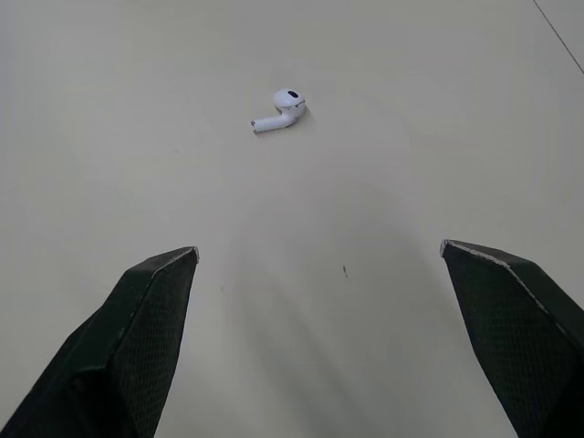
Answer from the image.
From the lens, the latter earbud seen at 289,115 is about 188mm away.
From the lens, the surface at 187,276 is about 94mm away.
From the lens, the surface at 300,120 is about 191mm away.
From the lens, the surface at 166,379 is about 76mm away.
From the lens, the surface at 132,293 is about 68mm away.
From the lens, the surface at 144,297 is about 68mm away.
